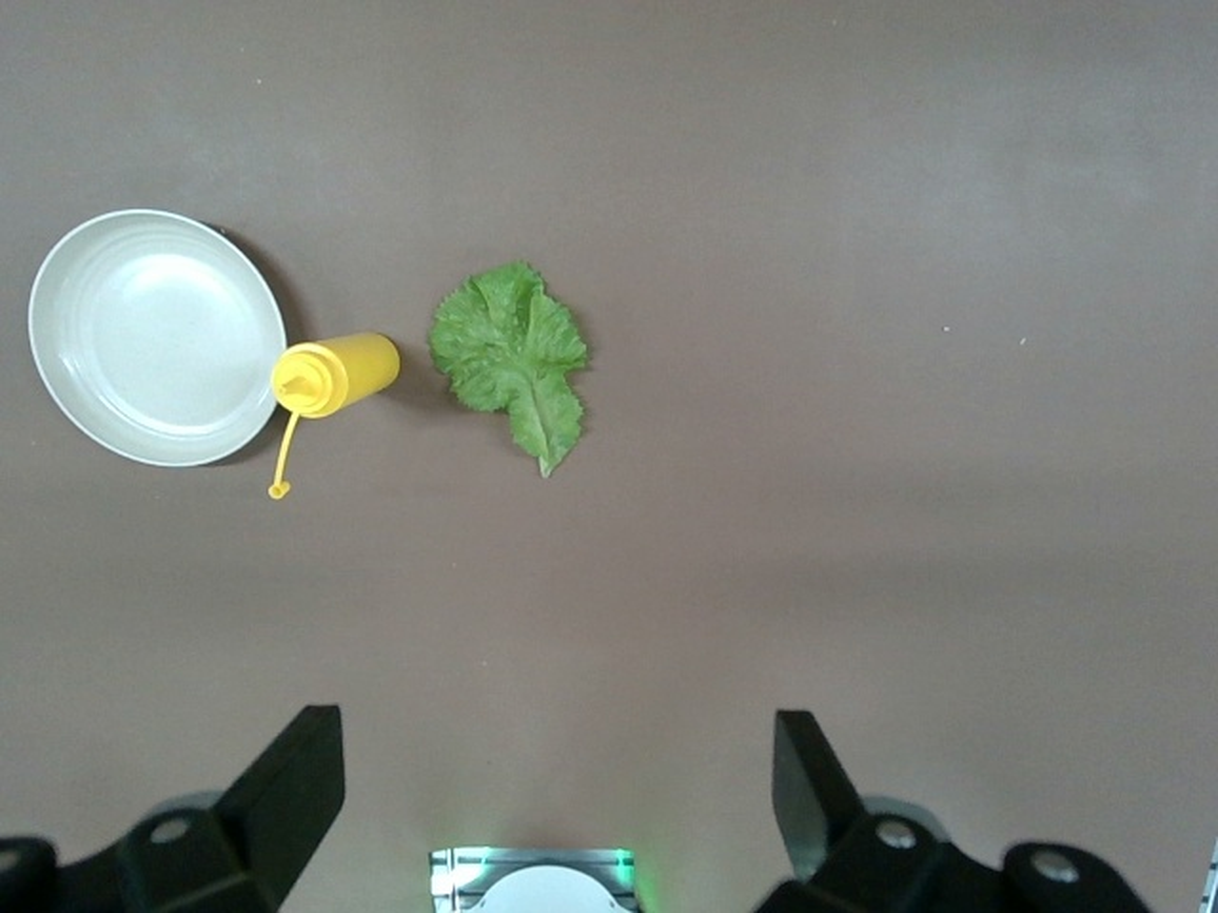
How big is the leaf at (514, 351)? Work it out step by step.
True size ≈ 13.8 cm
Endpoints: (455, 292), (579, 416)
Size in the image = √((579 − 455)² + (416 − 292)²) = 175 px
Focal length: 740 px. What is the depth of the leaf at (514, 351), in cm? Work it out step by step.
Depth = focal length × true size ÷ size in the image = 740 × 13.8 ÷ 175 = 58.4 cm
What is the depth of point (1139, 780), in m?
0.693
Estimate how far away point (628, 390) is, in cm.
60.7
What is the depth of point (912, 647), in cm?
66.0
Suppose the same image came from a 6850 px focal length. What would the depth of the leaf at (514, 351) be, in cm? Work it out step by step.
Depth = focal length × true size ÷ size in the image = 6850 × 13.8 ÷ 175 = 540.2 cm
